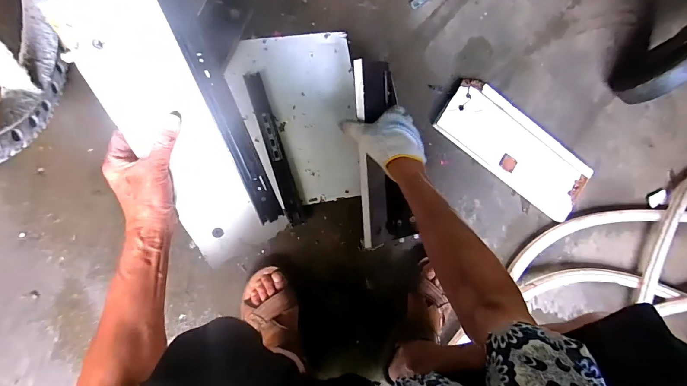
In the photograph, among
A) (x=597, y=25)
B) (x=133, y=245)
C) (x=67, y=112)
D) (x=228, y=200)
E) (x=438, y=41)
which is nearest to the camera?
(x=133, y=245)

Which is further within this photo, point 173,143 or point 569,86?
point 569,86

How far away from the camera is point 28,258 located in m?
0.62

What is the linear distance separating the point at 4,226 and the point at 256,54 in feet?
1.88

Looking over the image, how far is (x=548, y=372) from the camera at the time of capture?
0.29 metres

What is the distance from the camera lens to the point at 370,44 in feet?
2.43

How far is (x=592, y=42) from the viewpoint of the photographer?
0.83m

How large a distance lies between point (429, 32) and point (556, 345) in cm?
67.8

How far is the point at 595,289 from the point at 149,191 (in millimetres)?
985

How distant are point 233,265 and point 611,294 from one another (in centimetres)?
90.8

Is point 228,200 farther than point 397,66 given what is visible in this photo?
No

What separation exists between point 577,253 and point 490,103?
0.44 m

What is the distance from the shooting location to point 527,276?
0.77m

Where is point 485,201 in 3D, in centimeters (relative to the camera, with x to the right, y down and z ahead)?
(33.1, 2.1, 77.5)

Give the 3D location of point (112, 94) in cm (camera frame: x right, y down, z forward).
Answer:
(-26.4, -11.3, 38.1)

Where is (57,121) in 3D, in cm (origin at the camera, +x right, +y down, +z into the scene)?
(-54.4, -13.7, 63.5)

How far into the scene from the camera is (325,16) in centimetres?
73.1

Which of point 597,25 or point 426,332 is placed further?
point 597,25

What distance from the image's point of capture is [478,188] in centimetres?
77.1

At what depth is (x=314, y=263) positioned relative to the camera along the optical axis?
714 millimetres

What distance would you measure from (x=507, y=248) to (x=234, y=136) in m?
0.66

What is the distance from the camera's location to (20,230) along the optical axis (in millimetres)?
621

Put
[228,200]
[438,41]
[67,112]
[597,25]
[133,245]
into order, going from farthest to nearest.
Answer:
1. [597,25]
2. [438,41]
3. [67,112]
4. [228,200]
5. [133,245]
